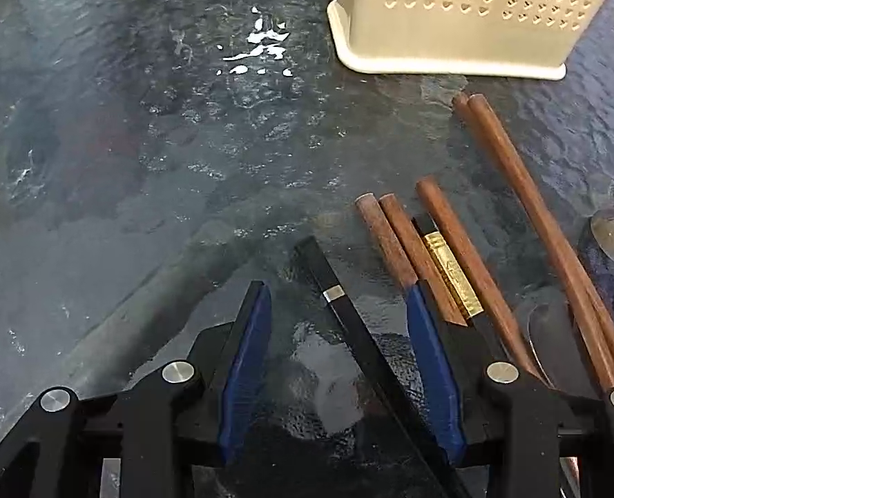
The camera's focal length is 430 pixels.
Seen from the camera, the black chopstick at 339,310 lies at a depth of 5.4 inches.
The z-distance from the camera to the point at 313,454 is 4.6 inches.
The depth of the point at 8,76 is 6.9 inches.
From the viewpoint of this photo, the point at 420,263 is 5.4 inches away.
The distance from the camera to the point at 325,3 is 8.3 inches.
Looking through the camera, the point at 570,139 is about 6.9 inches away.
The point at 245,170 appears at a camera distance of 6.2 inches.
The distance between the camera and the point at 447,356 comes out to 3.3 inches.
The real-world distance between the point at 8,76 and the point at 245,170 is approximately 6.1 inches.
